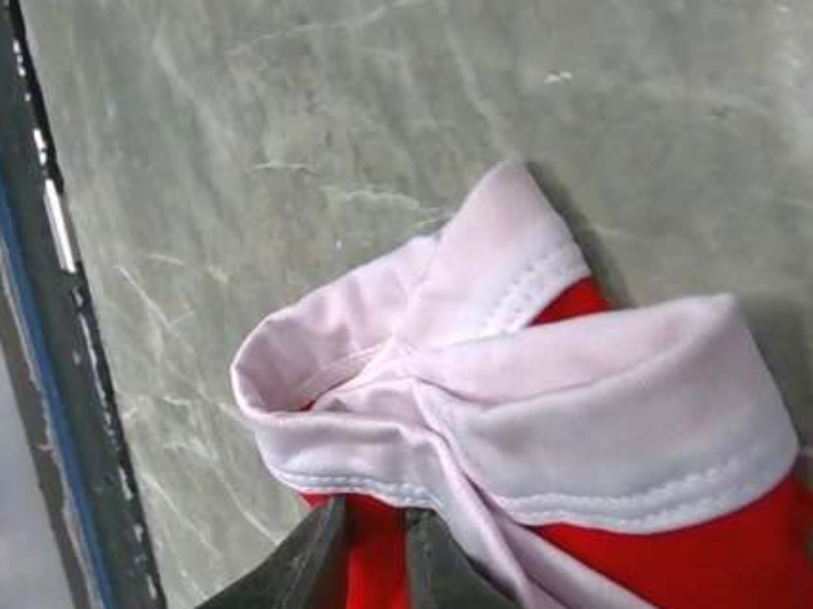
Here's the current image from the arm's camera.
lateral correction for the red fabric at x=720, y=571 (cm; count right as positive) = +4
